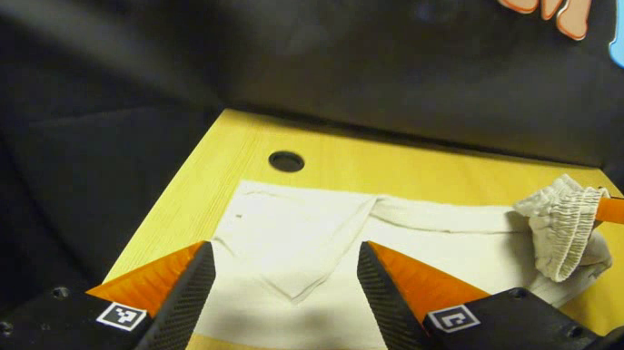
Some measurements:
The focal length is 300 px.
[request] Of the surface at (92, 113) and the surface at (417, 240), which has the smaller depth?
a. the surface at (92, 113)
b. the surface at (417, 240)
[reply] b
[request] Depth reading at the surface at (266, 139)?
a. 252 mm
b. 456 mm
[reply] b
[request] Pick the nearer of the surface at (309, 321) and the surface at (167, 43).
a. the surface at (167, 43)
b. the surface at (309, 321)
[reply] b
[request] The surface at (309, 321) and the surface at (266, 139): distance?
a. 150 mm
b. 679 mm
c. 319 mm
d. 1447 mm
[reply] c
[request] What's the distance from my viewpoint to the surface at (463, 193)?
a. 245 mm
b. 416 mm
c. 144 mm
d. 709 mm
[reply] b
